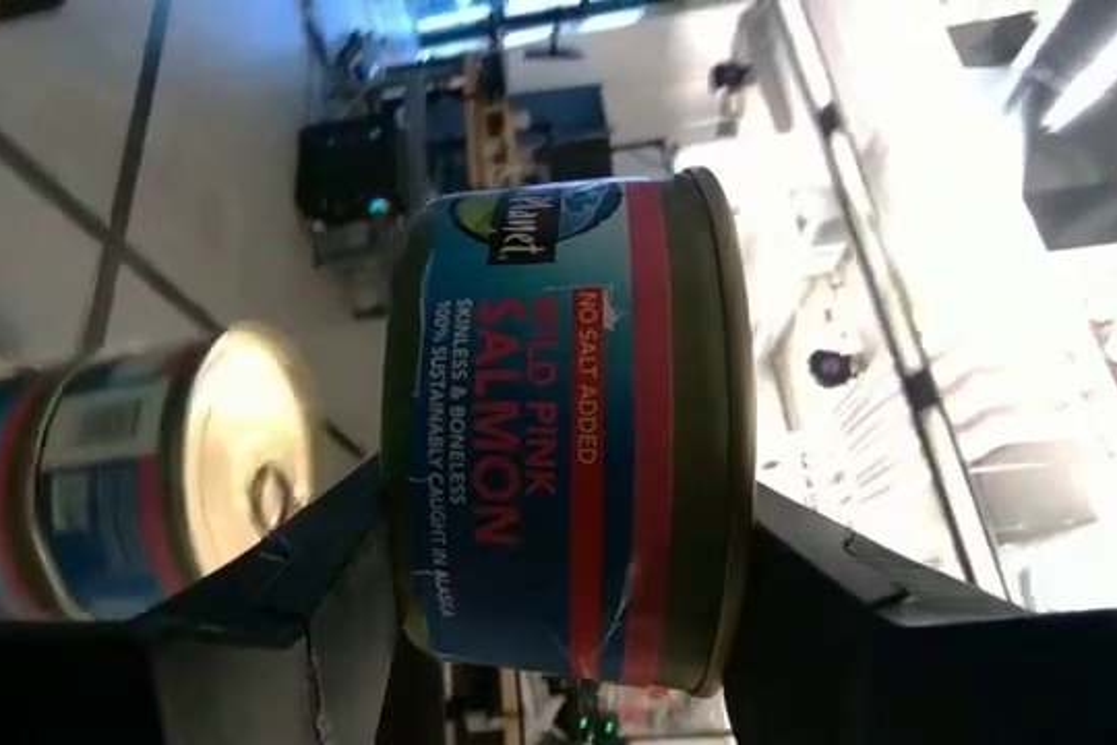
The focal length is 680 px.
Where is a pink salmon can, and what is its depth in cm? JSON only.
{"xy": [567, 423], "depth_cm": 8.0}
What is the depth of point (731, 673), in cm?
8.4
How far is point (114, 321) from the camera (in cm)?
178.3
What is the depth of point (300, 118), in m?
3.259
